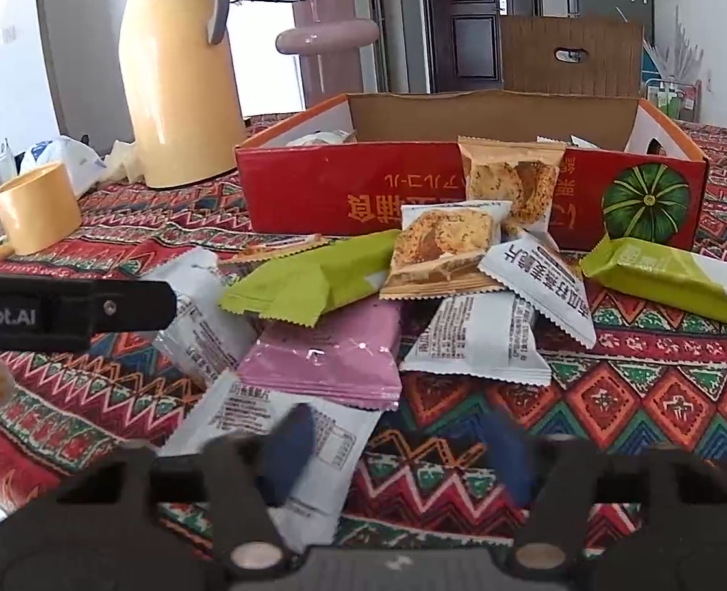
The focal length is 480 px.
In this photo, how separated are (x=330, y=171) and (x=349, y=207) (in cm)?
2.9

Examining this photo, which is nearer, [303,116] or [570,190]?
[570,190]

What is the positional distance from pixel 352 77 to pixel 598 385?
0.583 meters

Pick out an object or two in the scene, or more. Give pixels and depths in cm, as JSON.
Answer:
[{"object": "yellow thermos jug", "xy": [178, 78], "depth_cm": 47.2}, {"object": "open red cardboard box", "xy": [347, 196], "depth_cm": 32.7}, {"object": "pink packet", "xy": [327, 351], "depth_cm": 20.2}, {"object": "long green bar", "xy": [704, 286], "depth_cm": 20.5}]

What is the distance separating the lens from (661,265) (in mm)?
229

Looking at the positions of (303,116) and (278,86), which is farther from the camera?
(278,86)

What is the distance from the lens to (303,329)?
0.697ft

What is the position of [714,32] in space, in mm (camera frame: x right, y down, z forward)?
(1347, -1048, 1303)

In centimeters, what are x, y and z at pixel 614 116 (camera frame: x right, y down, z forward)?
(25.3, -18.5, 42.2)

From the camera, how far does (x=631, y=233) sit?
27.1 centimetres

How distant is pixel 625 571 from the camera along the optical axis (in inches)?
1.81

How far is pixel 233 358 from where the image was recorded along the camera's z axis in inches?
8.56

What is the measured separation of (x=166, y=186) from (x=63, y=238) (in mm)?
140

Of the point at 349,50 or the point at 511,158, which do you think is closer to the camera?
the point at 511,158

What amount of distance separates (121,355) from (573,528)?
25.5 centimetres

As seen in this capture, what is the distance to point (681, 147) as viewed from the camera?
0.274 meters

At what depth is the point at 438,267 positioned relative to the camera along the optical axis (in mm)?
217

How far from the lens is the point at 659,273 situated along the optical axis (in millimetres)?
218
